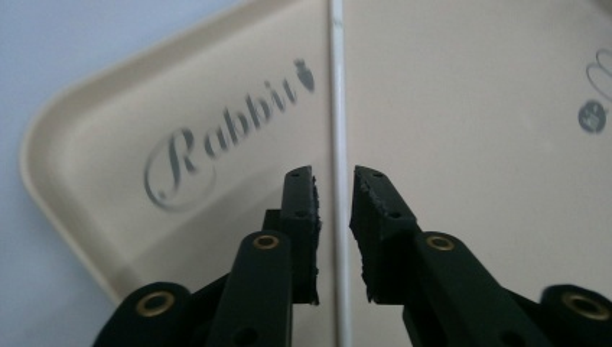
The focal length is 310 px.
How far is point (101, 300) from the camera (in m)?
0.118
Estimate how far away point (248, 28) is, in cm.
17.3
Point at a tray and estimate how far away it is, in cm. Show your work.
Pixel: (165, 148)
Edges: (55, 227), (329, 90)
Size in the image = √((329 − 55)² + (227 − 90)²) = 306 px
Real size ≈ 13.6 cm
Depth = focal length × real size / size in the image = 310 × 13.6 / 306 = 13.8 cm
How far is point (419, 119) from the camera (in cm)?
17.7
